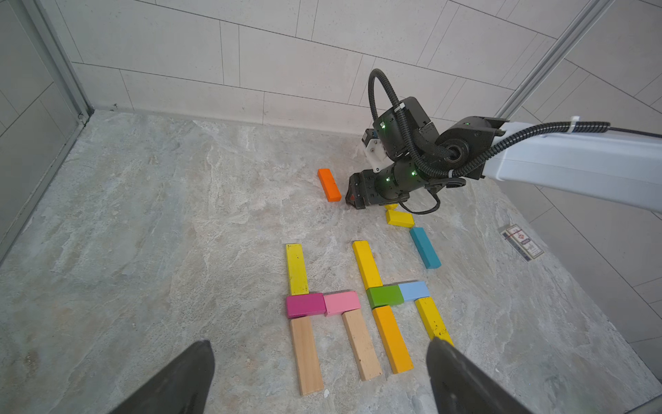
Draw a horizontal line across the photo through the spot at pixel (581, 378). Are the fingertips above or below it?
Above.

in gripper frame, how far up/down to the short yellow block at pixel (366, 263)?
17.6 centimetres down.

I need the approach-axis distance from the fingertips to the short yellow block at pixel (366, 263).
28.1 centimetres.

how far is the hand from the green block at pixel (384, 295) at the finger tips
33.1 centimetres.

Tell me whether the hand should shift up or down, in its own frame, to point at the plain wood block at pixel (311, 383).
Down.

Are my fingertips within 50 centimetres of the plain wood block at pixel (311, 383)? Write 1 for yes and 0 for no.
1

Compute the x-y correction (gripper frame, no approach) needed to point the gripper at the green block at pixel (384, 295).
11.0 centimetres right / 20.5 centimetres down.

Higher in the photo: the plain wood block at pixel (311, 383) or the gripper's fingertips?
The gripper's fingertips.

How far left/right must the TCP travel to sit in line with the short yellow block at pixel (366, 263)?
8.3 centimetres right.

